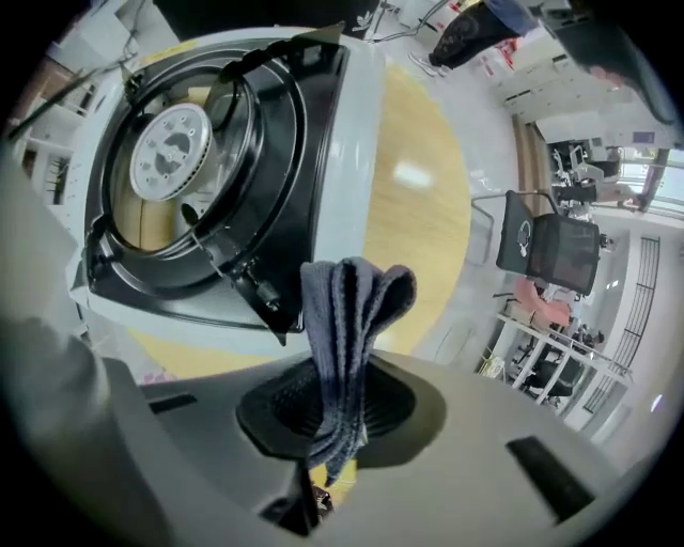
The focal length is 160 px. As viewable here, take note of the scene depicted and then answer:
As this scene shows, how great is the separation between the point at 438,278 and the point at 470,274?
4.653 feet

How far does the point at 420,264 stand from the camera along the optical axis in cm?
20.4

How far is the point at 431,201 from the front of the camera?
189 millimetres

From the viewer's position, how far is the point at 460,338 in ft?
4.519

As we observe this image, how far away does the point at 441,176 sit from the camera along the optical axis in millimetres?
185

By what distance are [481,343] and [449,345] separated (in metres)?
0.703

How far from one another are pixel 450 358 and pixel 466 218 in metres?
1.871

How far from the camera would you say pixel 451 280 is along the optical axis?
221 mm

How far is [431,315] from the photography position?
22.6 cm

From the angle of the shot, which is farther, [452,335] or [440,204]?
[452,335]

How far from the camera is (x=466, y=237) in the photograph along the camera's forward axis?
21.0cm

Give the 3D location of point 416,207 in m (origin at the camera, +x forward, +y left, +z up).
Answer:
(0.188, -0.093, 0.078)

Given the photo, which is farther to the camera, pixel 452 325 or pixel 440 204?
pixel 452 325

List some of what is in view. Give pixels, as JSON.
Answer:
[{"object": "folded cloth", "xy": [347, 305]}]

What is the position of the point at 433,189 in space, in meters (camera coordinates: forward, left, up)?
(0.187, -0.120, 0.106)

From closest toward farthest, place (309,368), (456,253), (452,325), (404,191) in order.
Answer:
(309,368)
(404,191)
(456,253)
(452,325)

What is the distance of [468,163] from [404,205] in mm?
1489

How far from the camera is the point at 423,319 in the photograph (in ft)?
0.736
